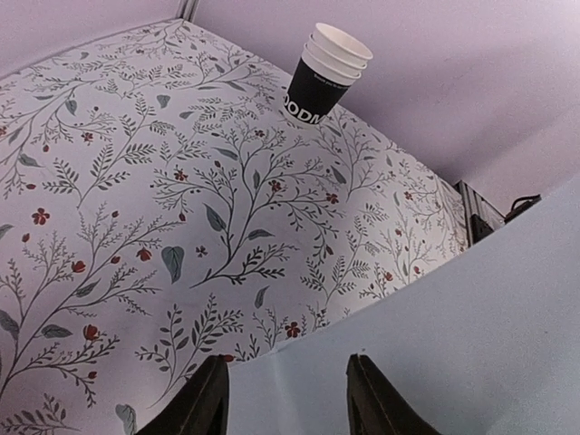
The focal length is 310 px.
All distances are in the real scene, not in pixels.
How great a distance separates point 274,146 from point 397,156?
0.261 meters

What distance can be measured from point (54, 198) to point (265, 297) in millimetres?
207

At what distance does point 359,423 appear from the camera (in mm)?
80

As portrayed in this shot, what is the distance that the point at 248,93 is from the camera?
44.5cm

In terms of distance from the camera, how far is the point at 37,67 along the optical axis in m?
0.294

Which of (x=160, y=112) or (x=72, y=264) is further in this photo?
(x=160, y=112)

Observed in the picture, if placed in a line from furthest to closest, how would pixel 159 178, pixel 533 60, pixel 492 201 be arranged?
pixel 492 201 → pixel 533 60 → pixel 159 178

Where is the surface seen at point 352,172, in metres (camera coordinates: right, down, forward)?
(0.092, -0.058, 0.431)

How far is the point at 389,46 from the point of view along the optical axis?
1.655ft

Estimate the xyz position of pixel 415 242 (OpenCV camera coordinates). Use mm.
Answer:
(175, 40, 398)

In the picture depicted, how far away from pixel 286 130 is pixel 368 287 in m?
0.242

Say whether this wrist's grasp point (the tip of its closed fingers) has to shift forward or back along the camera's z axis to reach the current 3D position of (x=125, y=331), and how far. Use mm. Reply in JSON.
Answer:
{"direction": "forward", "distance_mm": 95}

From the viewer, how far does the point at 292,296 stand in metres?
0.267

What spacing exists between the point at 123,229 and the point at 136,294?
6.0cm

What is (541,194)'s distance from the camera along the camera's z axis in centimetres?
57.0

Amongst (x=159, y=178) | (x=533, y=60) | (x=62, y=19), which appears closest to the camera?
(x=159, y=178)

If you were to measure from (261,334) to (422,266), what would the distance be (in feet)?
0.798

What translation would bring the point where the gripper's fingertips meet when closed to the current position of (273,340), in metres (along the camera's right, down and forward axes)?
(-0.012, 0.051, 0.141)

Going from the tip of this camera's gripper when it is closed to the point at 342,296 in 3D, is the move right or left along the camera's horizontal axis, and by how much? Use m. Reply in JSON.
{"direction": "right", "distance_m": 0.053}

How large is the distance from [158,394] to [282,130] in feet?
1.154

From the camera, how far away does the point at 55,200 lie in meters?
0.217

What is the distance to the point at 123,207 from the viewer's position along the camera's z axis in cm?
24.6

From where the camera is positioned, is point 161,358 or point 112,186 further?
point 112,186

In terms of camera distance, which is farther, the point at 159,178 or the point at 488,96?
the point at 488,96

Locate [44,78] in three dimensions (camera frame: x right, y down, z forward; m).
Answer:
(-0.316, -0.176, 0.290)

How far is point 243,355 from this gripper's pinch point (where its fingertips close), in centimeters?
14.0

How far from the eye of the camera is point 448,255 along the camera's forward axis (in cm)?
41.8
